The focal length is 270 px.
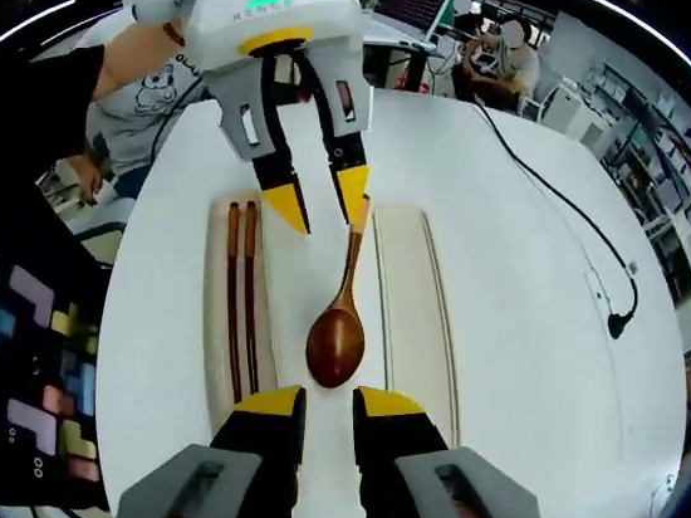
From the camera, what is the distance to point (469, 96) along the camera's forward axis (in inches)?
60.67

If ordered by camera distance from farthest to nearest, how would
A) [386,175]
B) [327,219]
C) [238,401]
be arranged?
1. [386,175]
2. [327,219]
3. [238,401]

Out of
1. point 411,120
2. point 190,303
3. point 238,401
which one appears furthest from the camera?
point 411,120

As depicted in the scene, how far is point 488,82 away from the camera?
135.8cm

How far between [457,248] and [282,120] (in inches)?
11.57

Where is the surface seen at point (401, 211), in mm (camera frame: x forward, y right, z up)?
(260, 56, 47)

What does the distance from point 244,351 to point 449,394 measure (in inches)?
6.13

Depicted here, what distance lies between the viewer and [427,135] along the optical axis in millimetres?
355

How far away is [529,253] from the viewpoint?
0.255m

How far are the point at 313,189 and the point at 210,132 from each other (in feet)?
0.669

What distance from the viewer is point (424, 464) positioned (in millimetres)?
46

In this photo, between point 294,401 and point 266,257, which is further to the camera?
point 266,257

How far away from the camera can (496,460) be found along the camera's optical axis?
13.9 cm

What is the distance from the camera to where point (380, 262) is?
22.5 cm

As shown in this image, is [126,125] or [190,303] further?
[126,125]

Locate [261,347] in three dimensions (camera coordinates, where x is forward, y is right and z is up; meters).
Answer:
(0.177, -0.060, -0.064)

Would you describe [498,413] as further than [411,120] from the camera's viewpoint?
No

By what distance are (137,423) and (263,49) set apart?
26.1cm

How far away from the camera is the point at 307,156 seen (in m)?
0.295

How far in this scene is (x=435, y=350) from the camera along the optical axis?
18.8cm

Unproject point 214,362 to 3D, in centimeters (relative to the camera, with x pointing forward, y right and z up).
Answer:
(16.5, -9.5, -7.5)

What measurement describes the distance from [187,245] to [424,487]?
0.248m

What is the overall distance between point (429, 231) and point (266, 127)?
17.7 cm
